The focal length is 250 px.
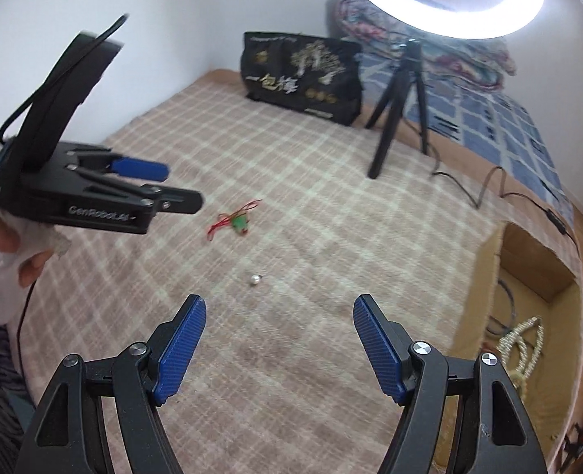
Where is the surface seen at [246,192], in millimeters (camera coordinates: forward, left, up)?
(304, 55, 55)

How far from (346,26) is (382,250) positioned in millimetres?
997

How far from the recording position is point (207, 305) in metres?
0.220

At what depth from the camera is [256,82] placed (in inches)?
16.38

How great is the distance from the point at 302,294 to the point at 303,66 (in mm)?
366

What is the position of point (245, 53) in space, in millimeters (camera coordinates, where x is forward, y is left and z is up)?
(387, 85, 353)

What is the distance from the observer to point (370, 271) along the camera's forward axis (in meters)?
0.244

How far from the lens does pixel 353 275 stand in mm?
241

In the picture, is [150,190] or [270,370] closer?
[150,190]

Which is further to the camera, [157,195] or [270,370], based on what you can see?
[270,370]

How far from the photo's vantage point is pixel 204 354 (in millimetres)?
194

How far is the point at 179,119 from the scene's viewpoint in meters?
0.416

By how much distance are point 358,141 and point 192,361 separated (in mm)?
374

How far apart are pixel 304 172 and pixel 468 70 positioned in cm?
90.8

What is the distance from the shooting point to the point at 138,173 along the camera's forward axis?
0.639 feet

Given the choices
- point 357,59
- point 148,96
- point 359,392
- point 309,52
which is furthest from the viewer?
point 148,96

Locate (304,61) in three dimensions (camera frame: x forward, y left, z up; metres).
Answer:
(0.352, -0.025, 0.295)

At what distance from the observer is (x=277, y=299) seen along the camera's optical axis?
226 mm

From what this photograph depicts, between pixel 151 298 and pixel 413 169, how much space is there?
1.251 ft

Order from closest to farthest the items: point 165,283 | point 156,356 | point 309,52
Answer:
point 156,356 → point 165,283 → point 309,52

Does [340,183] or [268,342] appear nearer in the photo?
[268,342]

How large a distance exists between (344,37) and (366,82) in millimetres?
521

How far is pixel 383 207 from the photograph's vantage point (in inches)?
11.50
